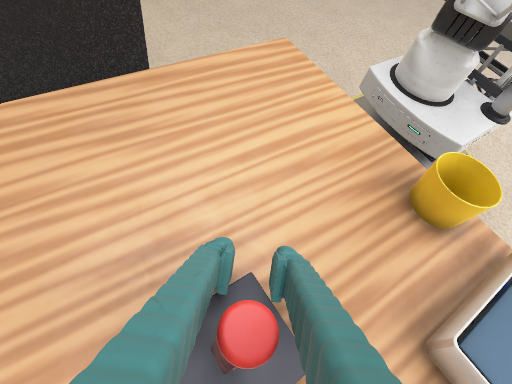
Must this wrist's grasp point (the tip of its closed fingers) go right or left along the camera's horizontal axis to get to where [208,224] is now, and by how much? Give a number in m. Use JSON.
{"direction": "left", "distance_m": 0.055}

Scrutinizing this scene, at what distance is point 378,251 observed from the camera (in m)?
0.398

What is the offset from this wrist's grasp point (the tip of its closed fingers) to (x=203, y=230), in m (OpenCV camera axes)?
(-0.060, -0.026, 0.078)

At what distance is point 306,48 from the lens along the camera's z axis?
6.601 ft

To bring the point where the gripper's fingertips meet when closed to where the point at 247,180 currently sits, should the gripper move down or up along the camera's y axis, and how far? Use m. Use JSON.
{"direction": "up", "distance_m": 0.089}

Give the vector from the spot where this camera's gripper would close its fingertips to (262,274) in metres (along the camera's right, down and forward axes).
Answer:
(0.011, 0.023, 0.061)

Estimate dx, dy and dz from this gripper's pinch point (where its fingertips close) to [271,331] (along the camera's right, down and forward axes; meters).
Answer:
(0.012, -0.002, -0.140)

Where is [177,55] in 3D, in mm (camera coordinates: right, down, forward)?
(-448, -779, 1742)

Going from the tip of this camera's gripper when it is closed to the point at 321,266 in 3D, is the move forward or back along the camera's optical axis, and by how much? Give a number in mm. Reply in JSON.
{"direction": "forward", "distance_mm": 79}

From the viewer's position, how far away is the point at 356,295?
0.361 meters

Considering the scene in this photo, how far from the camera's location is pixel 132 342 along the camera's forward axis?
0.100m

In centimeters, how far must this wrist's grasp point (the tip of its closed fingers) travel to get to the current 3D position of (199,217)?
11.7

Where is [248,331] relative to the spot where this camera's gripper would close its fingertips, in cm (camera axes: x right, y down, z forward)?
(0.0, -0.3, -14.2)

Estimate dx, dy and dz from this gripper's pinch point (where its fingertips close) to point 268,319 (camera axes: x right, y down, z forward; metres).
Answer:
(0.010, -0.007, -0.137)

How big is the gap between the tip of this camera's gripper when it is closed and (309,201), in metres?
0.162

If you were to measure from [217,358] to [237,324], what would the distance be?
90 mm

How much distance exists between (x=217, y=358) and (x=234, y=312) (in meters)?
0.090

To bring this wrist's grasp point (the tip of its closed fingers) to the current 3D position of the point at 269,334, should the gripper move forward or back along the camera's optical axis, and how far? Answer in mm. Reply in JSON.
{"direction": "back", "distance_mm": 141}

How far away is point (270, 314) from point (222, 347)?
0.094 feet

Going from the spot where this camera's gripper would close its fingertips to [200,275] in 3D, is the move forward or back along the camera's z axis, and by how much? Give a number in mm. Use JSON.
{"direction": "back", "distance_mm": 105}
